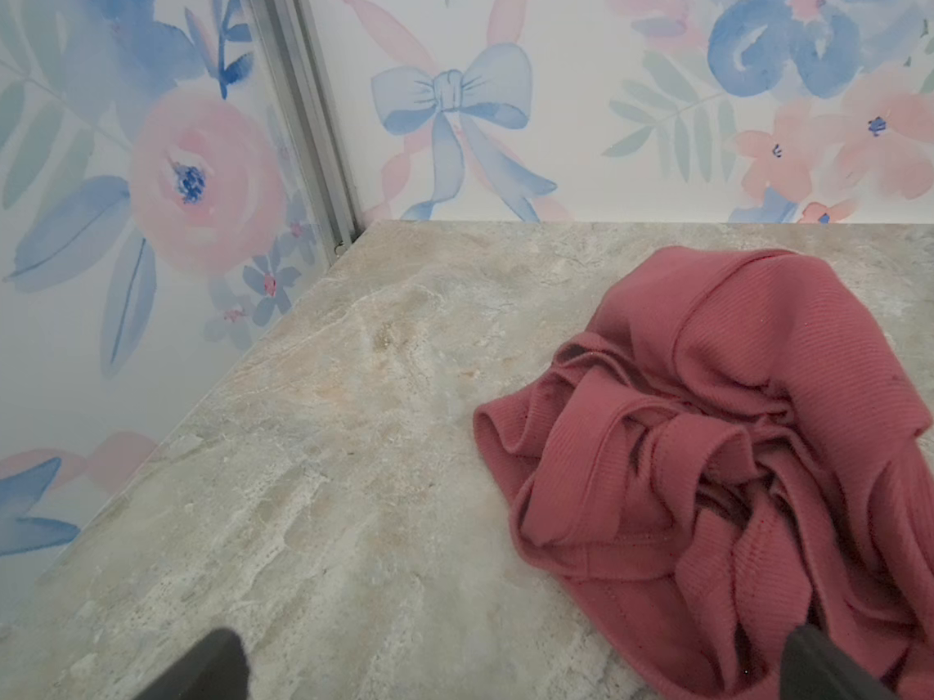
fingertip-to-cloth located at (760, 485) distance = 12.8 centimetres
